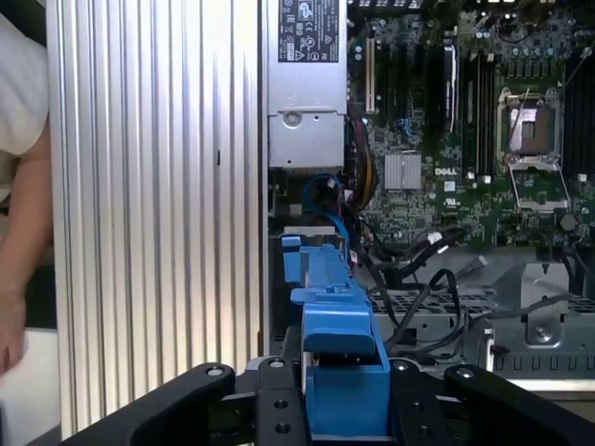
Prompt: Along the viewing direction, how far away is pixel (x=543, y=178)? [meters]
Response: 0.447 m

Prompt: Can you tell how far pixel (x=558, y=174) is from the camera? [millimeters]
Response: 445 mm

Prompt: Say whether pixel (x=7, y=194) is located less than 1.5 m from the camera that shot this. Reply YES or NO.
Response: YES

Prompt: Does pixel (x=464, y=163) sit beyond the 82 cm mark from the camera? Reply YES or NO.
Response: NO

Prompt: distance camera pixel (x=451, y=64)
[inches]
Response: 14.7 in

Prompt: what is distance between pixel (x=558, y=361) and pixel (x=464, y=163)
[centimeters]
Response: 23.6 cm

